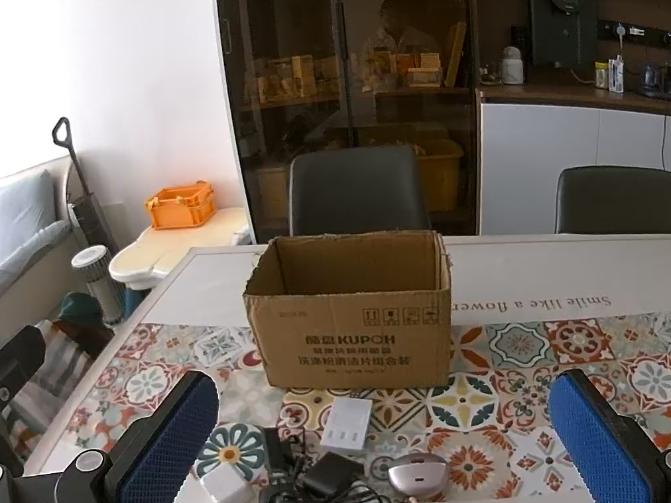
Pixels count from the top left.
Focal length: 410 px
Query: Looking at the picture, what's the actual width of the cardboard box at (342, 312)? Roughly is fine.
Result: That'd be about 9 in.
